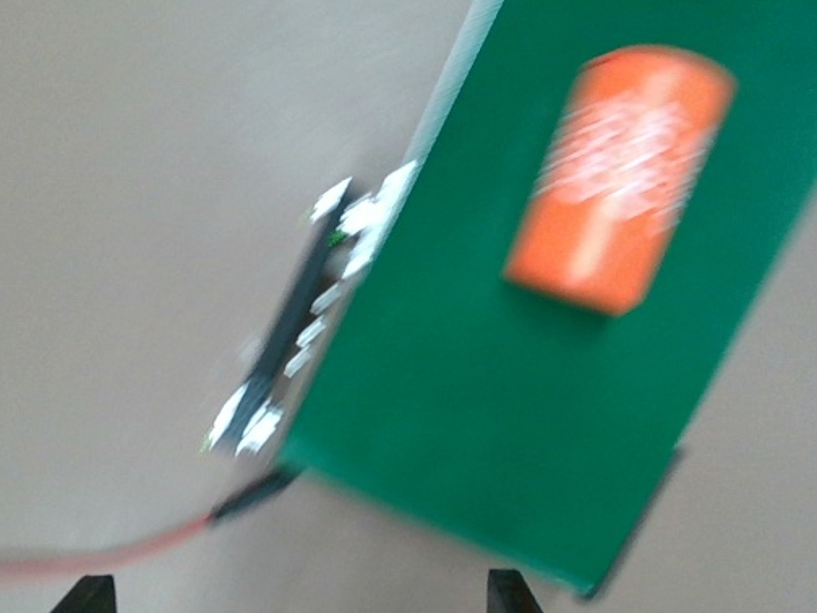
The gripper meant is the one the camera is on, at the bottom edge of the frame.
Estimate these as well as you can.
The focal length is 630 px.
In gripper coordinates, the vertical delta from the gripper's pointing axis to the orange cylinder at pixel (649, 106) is 142mm up.
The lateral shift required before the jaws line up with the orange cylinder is 117mm to the right.
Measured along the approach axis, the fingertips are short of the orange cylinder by 68mm.
